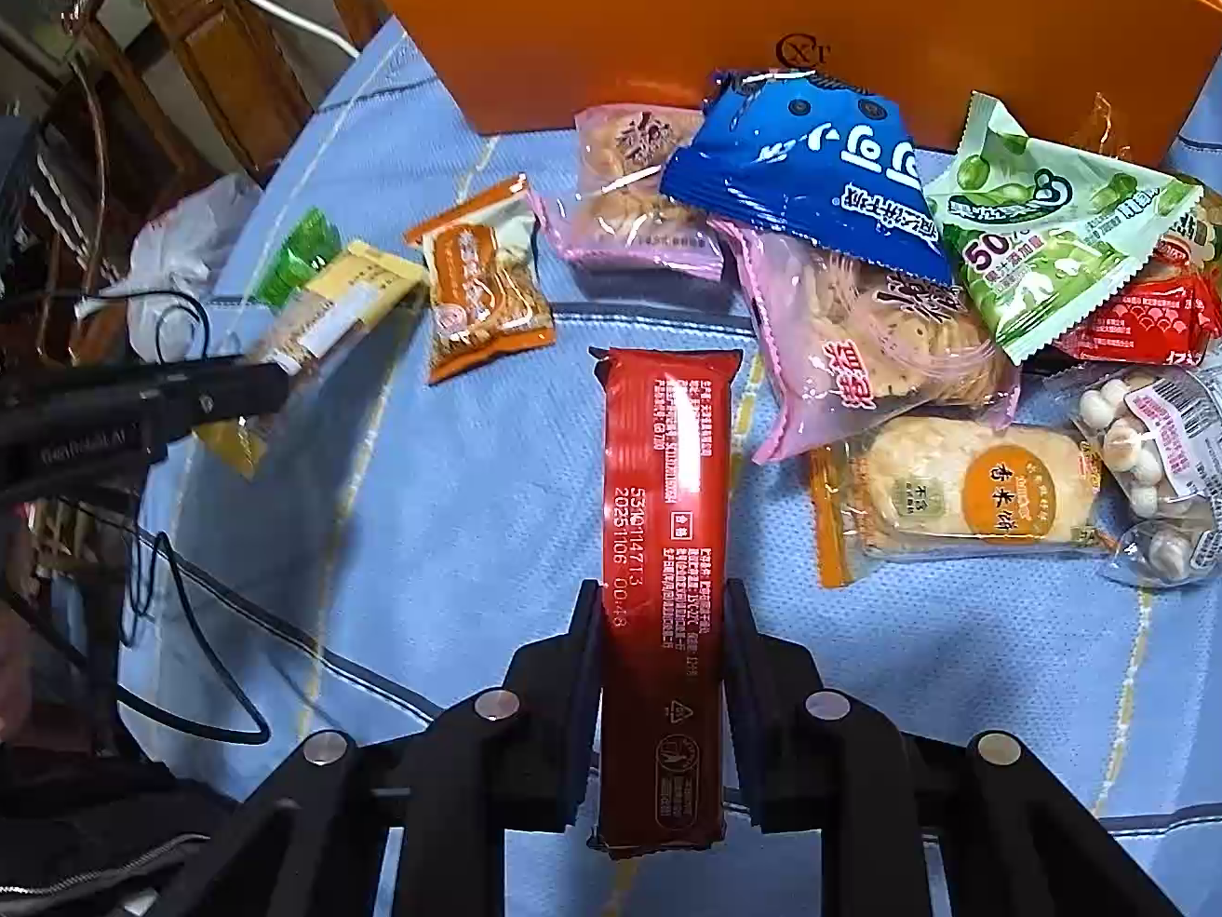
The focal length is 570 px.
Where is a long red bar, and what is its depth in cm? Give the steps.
Pixel: (665, 525)
Endpoints: (601, 603), (724, 603)
Span in pixels = 724 - 601 = 123 px
True span ≈ 2.5 cm
Distance from the camera = focal length · true span / span in pixels = 570 · 2.5 / 123 = 11.6 cm
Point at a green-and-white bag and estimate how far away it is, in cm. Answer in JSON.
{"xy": [1047, 227], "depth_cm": 13.8}
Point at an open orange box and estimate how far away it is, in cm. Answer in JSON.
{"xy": [754, 4], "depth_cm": 15.7}
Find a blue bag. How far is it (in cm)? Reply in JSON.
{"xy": [810, 176], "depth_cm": 15.5}
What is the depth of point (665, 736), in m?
0.107
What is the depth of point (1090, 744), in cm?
13.9
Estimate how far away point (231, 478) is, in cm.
25.0
